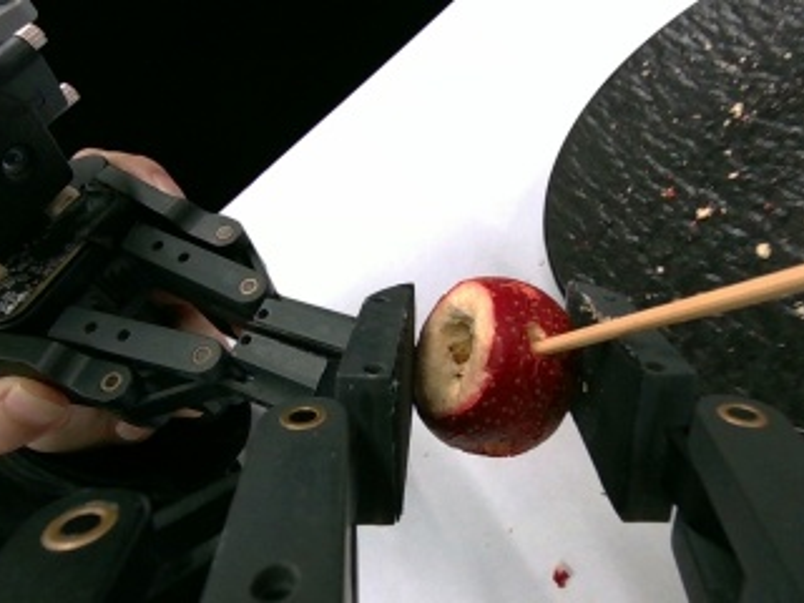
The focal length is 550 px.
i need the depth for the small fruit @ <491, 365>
It's roughly 8.4cm from the lens.
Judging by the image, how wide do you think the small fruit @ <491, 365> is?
Around 2.5cm, I'd say.
